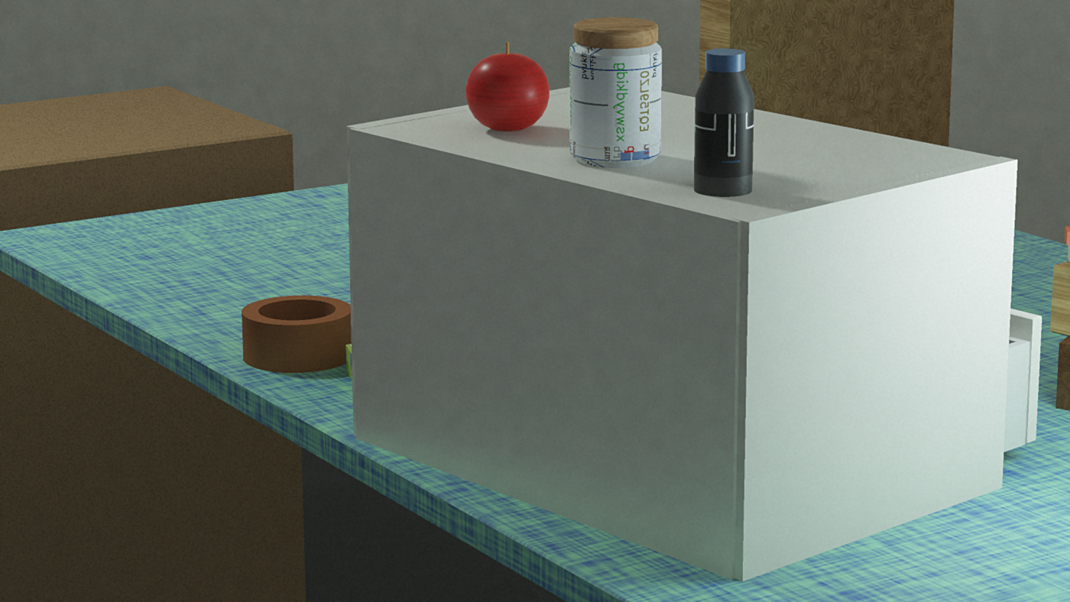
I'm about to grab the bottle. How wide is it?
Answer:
0.04 meters
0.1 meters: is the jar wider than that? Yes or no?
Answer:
no
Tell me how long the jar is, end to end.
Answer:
0.12 meters
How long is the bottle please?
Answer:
0.11 meters
